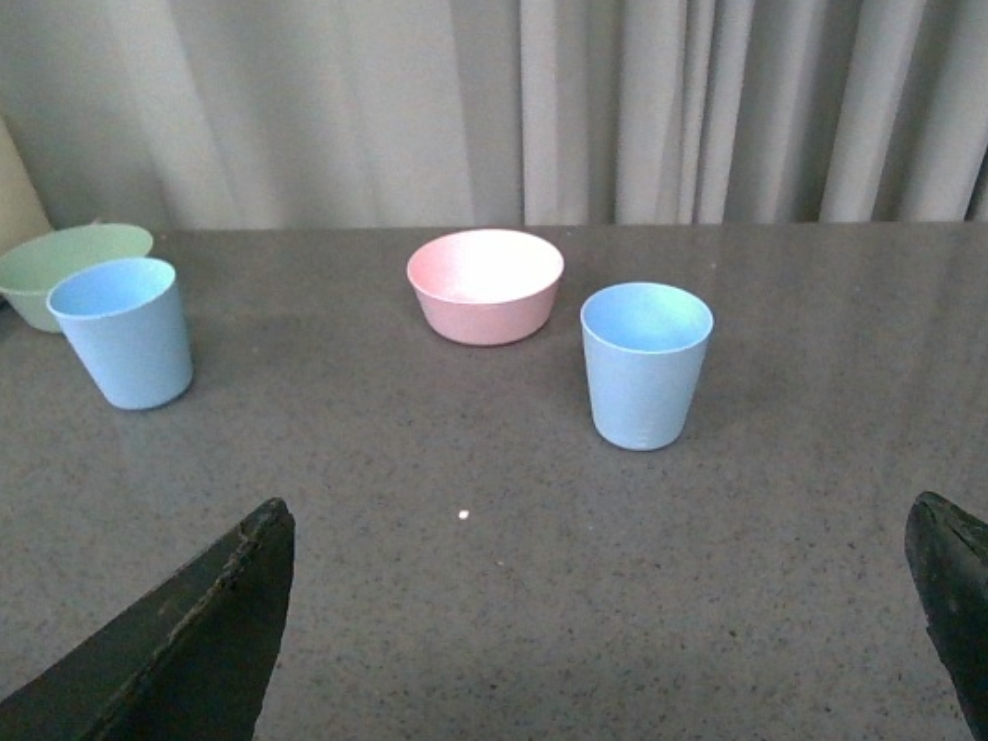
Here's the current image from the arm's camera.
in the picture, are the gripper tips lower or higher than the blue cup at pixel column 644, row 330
lower
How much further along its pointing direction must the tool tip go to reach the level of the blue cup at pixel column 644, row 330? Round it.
about 0.34 metres
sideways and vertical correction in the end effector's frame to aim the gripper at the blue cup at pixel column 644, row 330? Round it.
0.06 metres right, then 0.16 metres down
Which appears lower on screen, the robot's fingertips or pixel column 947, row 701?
pixel column 947, row 701
